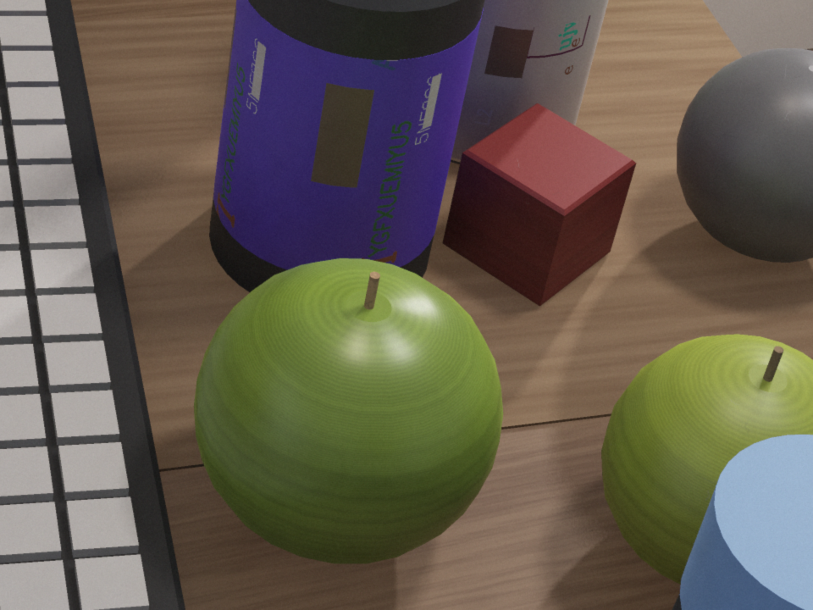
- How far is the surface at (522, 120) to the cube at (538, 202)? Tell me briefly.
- From the surface at (522, 120) to the cube at (538, 202) it is 36mm.
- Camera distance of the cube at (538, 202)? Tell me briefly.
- The depth of the cube at (538, 202) is 597mm.
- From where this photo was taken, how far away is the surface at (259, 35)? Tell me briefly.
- The estimated depth of the surface at (259, 35) from the camera is 548mm.
